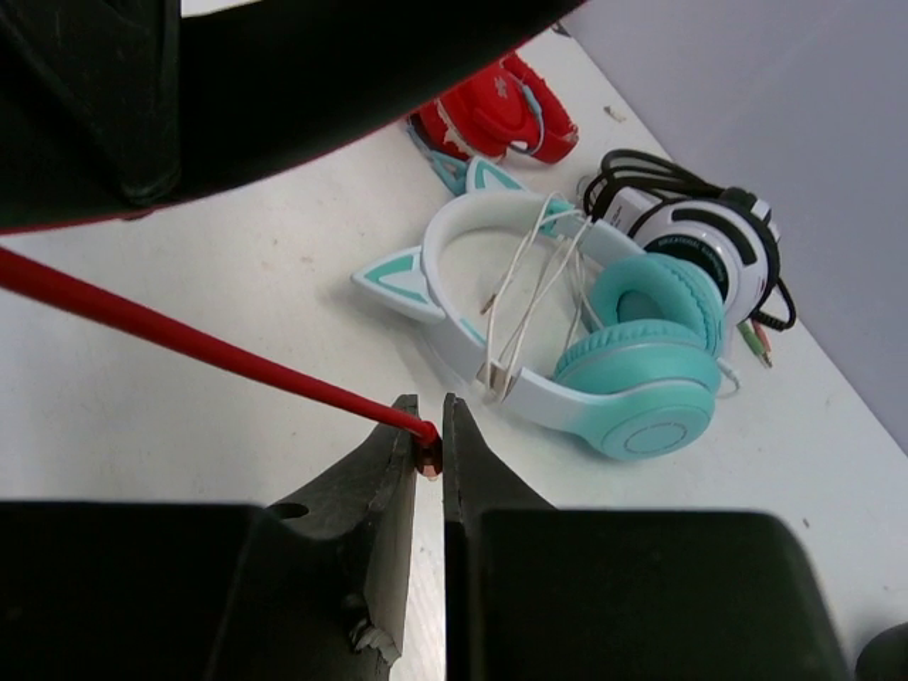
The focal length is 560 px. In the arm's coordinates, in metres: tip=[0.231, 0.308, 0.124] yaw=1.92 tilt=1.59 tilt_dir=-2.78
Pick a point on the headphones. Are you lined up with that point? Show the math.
Headphones: pixel (632, 389)
Going straight down, the gripper lands at: (313, 544)
Offset right in the image ~ 0.130 m
Offset up in the image ~ 0.079 m
Image right, in the arm's axes = (cos(yaw), sin(yaw)) = (cos(1.92), sin(1.92)) = (-0.342, 0.940)
Image up, in the arm's axes = (-sin(yaw), cos(yaw)) = (-0.940, -0.342)
Move = offset right * image right + offset up * image up = 0.130 * (-0.342, 0.940) + 0.079 * (-0.940, -0.342) = (-0.119, 0.095) m
Target = tip + move = (0.231, 0.308) + (-0.119, 0.095) = (0.112, 0.403) m
Length of the move = sqrt((-0.119)**2 + 0.095**2) = 0.152 m
Lined up (within 0.02 m)? 0.152 >= 0.02, so no
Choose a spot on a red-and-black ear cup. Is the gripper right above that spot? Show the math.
Red-and-black ear cup: pixel (559, 138)
Going straight down, the gripper lands at: (313, 544)
Offset right in the image ~ 0.129 m
Offset up in the image ~ 0.336 m
Image right, in the arm's axes = (cos(yaw), sin(yaw)) = (cos(1.92), sin(1.92)) = (-0.342, 0.940)
Image up, in the arm's axes = (-sin(yaw), cos(yaw)) = (-0.940, -0.342)
Move = offset right * image right + offset up * image up = 0.129 * (-0.342, 0.940) + 0.336 * (-0.940, -0.342) = (-0.360, 0.006) m
Target = tip + move = (0.231, 0.308) + (-0.360, 0.006) = (-0.129, 0.314) m
Length of the move = sqrt((-0.360)**2 + 0.006**2) = 0.360 m
Lined up (within 0.02 m)? 0.360 >= 0.02, so no
